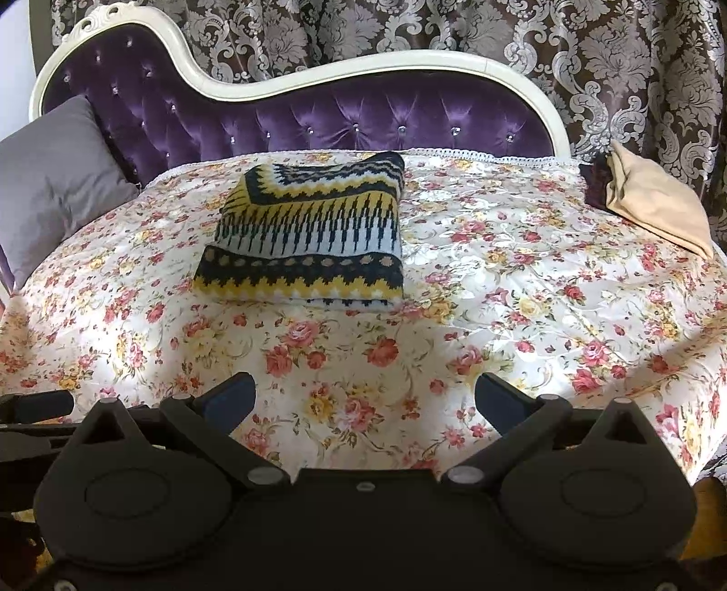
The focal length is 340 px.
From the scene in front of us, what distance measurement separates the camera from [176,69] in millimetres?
565

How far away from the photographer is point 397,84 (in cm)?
50.6

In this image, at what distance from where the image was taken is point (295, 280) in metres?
0.28

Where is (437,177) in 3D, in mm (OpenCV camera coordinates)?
(107, -189, 486)

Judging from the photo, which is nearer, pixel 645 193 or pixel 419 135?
pixel 645 193

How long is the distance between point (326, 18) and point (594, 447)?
74.5 centimetres

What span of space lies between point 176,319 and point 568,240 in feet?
1.44

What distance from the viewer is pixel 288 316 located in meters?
0.29

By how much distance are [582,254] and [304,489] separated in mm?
360

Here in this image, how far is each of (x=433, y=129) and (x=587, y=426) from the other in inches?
22.53

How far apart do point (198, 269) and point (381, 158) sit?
269 mm

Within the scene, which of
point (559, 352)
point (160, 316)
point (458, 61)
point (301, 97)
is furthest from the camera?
point (301, 97)

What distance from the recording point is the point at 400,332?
26.9 centimetres

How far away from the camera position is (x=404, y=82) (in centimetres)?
50.3

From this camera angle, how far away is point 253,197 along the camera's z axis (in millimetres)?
355

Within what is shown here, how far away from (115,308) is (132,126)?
57.5 centimetres

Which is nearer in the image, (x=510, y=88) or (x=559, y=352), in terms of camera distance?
(x=559, y=352)

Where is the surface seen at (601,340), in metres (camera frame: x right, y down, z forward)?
(0.195, 0.033, 0.233)

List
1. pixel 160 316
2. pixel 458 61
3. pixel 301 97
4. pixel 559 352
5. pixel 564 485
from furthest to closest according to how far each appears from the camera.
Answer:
pixel 301 97 > pixel 458 61 > pixel 160 316 > pixel 559 352 > pixel 564 485

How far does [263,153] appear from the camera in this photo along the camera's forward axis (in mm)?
613

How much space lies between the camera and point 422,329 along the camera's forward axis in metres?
0.27

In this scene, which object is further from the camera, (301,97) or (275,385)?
(301,97)

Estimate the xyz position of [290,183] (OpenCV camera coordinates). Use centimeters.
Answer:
(-9.1, -13.7, 37.5)
